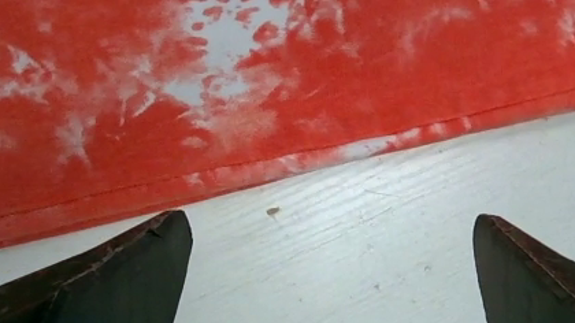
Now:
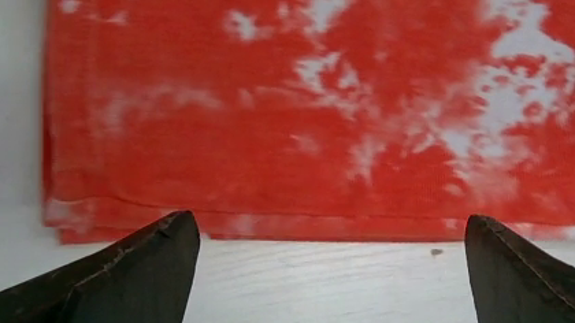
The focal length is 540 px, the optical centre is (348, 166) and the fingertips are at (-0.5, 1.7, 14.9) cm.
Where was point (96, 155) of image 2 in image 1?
out of view
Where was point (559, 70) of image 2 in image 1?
out of view
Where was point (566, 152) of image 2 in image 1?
[325, 67]
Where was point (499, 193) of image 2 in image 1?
[252, 131]
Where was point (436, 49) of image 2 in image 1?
[113, 2]
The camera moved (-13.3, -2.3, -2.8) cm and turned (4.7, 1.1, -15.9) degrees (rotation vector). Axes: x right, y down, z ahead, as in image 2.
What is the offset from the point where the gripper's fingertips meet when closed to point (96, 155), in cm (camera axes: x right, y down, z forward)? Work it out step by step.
Match in image 1: out of view, so can't triangulate
Depth ≈ 22.8 cm
Right of the camera = (x − centre x) × depth ÷ focal length = (96 − 348) × 22.8 ÷ 540 = -10.6 cm
Down from the camera = (y − centre y) × depth ÷ focal length = (155 − 166) × 22.8 ÷ 540 = -0.5 cm
From the fingertips = (right, down, depth) − fingertips = (-10.6, -0.5, 22.8) − (-0.5, 1.7, 14.9) = (-10.1, -2.2, 7.9) cm
Would closing now pinch that exact spot? no
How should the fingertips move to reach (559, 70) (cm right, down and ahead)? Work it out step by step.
Match in image 1: out of view, so can't triangulate
Depth ≈ 30.7 cm
Right of the camera = (x − centre x) × depth ÷ focal length = (559 − 348) × 30.7 ÷ 540 = 12.0 cm
Down from the camera = (y − centre y) × depth ÷ focal length = (70 − 166) × 30.7 ÷ 540 = -5.5 cm
From the fingertips = (right, down, depth) − fingertips = (12.0, -5.5, 30.7) − (-0.5, 1.7, 14.9) = (12.5, -7.2, 15.8) cm
Would closing now pinch that exact spot? no
